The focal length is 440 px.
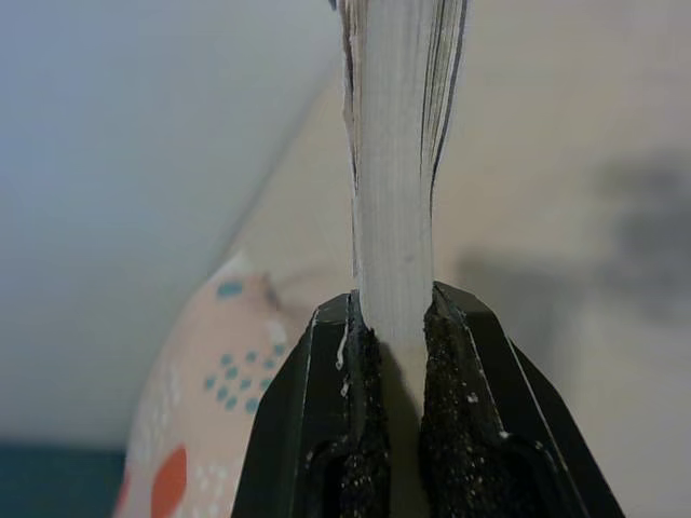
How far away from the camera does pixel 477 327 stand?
0.08 meters

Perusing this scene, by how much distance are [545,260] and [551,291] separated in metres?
0.03

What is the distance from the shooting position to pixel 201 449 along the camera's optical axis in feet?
1.24

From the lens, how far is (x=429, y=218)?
80 mm

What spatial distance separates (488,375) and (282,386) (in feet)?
0.10

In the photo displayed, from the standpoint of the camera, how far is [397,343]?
0.262ft

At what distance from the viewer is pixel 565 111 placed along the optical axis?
1.300ft

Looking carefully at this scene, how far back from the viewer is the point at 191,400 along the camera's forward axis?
1.402 ft

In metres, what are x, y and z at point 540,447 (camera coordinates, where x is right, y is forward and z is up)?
(0.026, 0.059, -0.025)

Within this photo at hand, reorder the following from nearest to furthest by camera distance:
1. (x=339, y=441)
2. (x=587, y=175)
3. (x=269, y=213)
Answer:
(x=339, y=441)
(x=587, y=175)
(x=269, y=213)

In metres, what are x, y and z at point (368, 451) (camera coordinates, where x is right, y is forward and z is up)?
(0.003, 0.060, -0.026)

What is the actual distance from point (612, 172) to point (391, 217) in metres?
0.34

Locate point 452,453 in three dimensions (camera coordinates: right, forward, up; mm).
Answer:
(15, 65, -28)

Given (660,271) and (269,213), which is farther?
(269,213)

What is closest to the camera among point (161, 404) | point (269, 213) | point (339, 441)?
point (339, 441)

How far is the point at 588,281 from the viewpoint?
0.33 metres

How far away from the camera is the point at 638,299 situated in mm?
296

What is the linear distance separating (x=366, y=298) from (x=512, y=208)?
1.161 ft

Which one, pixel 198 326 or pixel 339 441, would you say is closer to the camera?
pixel 339 441

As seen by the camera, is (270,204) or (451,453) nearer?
(451,453)

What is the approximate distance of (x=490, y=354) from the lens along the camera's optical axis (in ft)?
0.23
